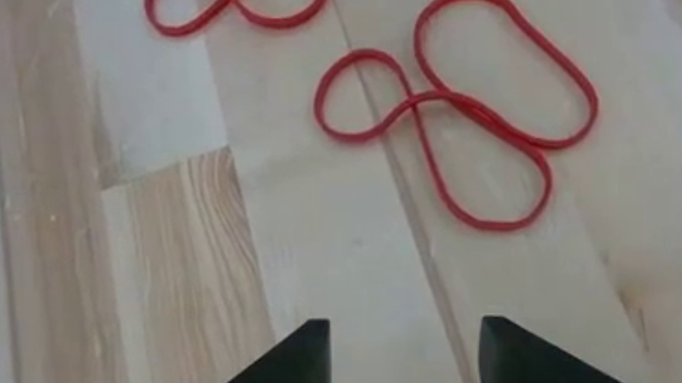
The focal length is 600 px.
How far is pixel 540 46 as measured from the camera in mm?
176

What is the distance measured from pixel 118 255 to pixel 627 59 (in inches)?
6.24

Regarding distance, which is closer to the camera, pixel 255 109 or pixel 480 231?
pixel 480 231

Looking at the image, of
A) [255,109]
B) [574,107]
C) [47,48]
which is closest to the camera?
[574,107]

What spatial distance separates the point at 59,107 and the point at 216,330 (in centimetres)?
9.9

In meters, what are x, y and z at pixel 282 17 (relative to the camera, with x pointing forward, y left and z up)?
(0.198, 0.019, 0.056)

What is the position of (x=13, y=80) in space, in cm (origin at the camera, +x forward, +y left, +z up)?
(21.5, 11.5, 3.9)

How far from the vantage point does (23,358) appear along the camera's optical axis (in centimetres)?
17.4

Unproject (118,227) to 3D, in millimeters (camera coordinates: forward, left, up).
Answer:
(183, 68, -11)

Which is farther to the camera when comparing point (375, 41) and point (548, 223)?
point (375, 41)

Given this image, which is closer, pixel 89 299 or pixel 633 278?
pixel 633 278

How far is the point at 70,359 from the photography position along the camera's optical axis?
0.559ft

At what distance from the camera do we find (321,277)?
164 millimetres

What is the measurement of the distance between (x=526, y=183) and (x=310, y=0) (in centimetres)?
9.3

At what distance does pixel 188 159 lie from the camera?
18.7 centimetres

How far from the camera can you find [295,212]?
17.3 centimetres

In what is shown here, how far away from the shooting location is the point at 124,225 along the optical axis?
183mm

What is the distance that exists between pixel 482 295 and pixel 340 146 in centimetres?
6.0

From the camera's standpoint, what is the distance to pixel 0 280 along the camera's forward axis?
0.607 ft

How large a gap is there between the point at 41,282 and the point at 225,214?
6.1 centimetres

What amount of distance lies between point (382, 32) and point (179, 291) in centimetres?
10.0

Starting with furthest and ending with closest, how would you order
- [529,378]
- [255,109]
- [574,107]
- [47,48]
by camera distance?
1. [47,48]
2. [255,109]
3. [574,107]
4. [529,378]

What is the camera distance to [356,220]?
6.63 inches
